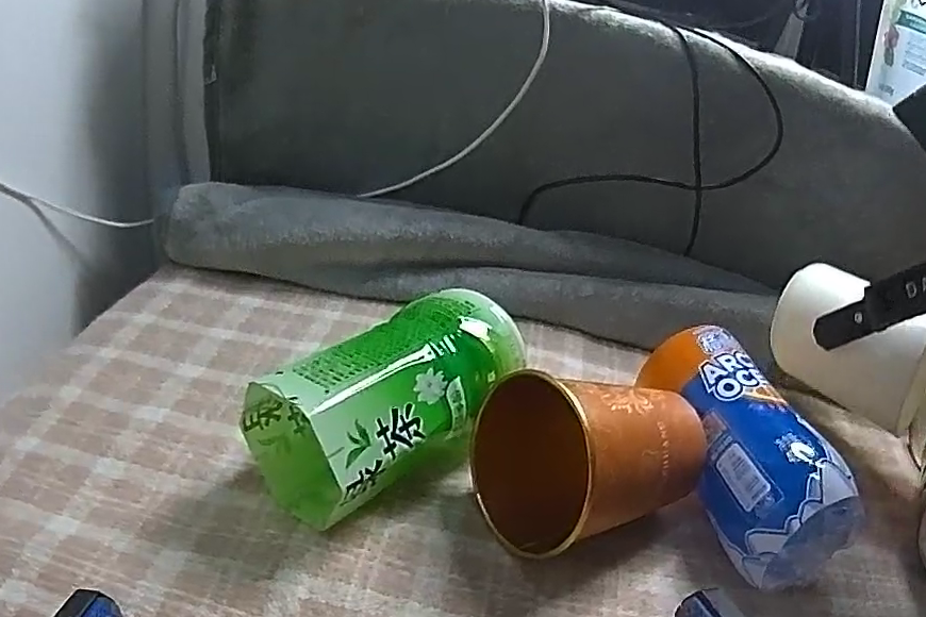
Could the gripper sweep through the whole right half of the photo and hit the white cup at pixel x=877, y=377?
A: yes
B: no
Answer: A: yes
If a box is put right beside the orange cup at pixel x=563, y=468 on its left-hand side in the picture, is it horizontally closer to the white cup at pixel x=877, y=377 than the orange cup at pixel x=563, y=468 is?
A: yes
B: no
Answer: B: no
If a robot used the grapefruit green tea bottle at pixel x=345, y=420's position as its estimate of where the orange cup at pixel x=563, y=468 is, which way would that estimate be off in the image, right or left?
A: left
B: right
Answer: A: left
